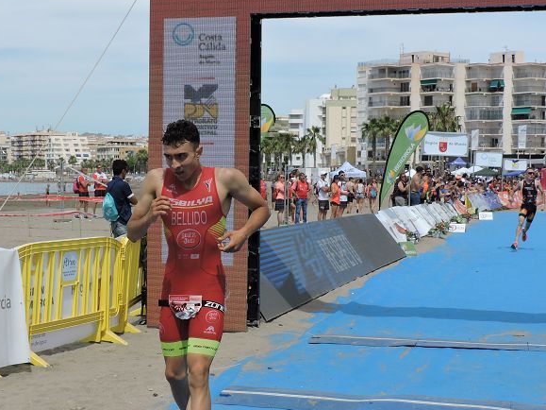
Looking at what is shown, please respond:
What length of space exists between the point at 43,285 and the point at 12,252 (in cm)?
69

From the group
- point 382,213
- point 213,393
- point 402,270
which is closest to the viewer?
point 213,393

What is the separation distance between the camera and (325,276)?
15.4 meters

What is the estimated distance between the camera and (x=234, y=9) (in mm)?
10799

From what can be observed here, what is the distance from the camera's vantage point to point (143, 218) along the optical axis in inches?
206

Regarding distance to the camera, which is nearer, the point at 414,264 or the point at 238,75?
the point at 238,75

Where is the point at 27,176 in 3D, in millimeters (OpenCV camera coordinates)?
(-2967, -352, 10503)

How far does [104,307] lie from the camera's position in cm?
989

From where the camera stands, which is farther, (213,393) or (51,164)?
(51,164)

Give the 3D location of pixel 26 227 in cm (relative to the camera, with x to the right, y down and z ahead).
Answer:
(-897, 80, 3155)

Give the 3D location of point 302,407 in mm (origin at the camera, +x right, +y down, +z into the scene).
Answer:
(232, 1605, 6972)

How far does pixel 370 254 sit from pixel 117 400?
12.4 meters

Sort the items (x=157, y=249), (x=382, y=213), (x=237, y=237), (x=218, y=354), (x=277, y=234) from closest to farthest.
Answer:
(x=237, y=237) < (x=218, y=354) < (x=157, y=249) < (x=277, y=234) < (x=382, y=213)

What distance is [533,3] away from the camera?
33.3 feet

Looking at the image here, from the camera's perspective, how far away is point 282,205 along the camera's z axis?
34336mm

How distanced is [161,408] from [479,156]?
244 feet

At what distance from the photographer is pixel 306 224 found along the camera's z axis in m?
15.7

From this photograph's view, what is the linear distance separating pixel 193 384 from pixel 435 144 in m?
45.6

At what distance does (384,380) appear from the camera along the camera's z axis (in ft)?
26.8

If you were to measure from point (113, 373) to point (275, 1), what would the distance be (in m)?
4.95

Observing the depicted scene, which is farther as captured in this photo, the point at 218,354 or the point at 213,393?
the point at 218,354

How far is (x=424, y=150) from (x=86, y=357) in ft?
133

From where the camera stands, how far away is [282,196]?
108 feet
